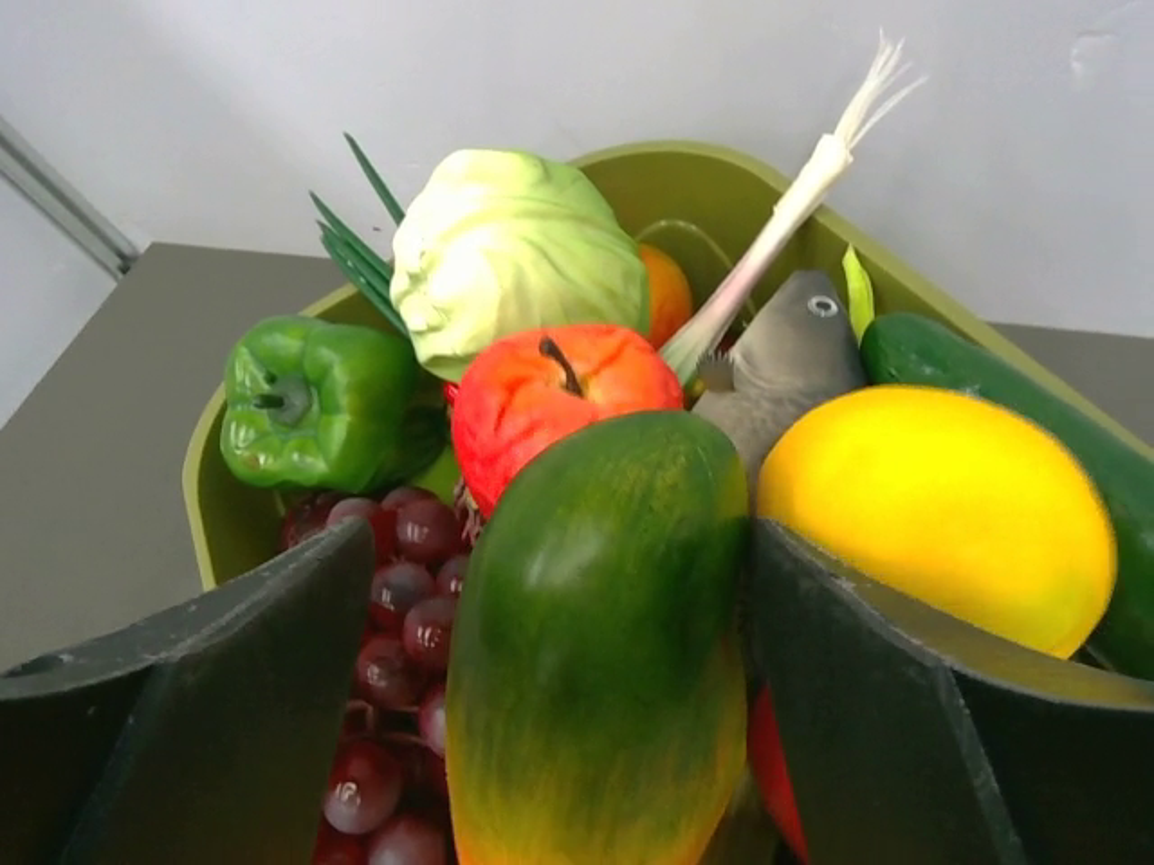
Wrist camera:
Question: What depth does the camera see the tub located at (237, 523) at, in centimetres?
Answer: I'd say 28.5 centimetres.

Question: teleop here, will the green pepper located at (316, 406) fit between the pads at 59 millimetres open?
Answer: No

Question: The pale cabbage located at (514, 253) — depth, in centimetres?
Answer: Depth: 22.5 centimetres.

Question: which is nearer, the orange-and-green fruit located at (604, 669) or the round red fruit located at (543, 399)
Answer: The orange-and-green fruit is closest.

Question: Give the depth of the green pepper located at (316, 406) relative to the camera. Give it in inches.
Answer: 10.6 inches from the camera.

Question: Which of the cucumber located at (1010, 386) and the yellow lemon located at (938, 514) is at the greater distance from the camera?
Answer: I'd go with the cucumber.

